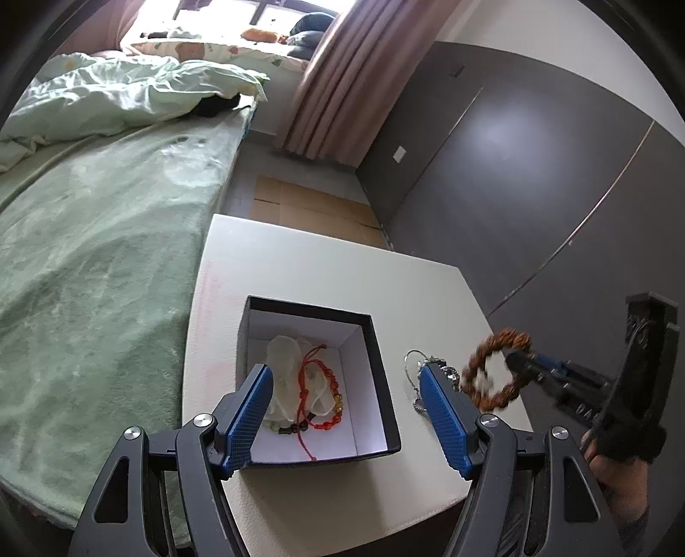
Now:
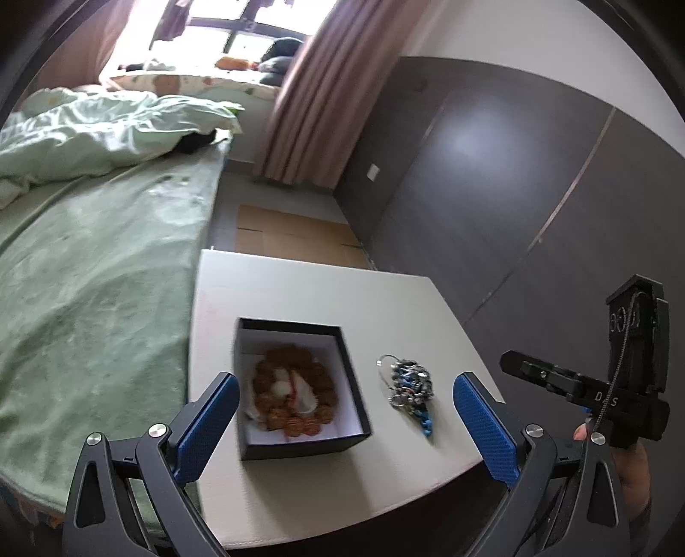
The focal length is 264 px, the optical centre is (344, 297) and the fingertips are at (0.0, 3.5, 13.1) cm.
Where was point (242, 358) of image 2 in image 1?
[248, 343]
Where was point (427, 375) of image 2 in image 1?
[456, 377]
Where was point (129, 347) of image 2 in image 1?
[117, 322]
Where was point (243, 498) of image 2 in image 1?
[241, 513]
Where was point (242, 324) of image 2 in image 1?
[252, 304]
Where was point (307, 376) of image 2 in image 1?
[326, 371]
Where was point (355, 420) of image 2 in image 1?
[379, 428]
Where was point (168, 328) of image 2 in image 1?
[165, 303]
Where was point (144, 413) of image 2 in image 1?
[128, 404]
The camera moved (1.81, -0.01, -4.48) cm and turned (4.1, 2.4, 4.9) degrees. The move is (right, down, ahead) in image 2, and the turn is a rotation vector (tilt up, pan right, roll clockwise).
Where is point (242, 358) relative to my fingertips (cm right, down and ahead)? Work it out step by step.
Same point in image 1: (248, 343)
Lens distortion: small
Corrected for the turn = (248, 343) rotated by (-4.1, -2.4, -4.9) degrees = (239, 372)
Disparity in y = 372 − 358 = 14 px
Pixels from centre = 372 − 297 = 75 px
Depth = (focal length × move down − pixels from centre × move ahead) ÷ disparity = (264 × (-0.01) − 75 × (-4.48)) ÷ 14 = (-2.64 − (-336)) ÷ 14 = 333.36 ÷ 14 = 23.8 cm
Right of the camera ≈ -9.9 cm
Down from the camera ≈ 5.9 cm
Offset = (right, down, depth) − fingertips = (-9.9, 5.9, 23.8) − (0.0, 3.5, 13.1) = (-9.9, 2.4, 10.7) cm
Between the fingers? no
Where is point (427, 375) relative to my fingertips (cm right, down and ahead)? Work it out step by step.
Same point in image 1: (456, 377)
Lens distortion: too large to triangulate
Estimated depth ≈ 30.6 cm
Right of the camera ≈ 10.3 cm
Down from the camera ≈ 9.6 cm
Offset = (right, down, depth) − fingertips = (10.3, 9.6, 30.6) − (0.0, 3.5, 13.1) = (10.3, 6.1, 17.5) cm
Between the fingers? no
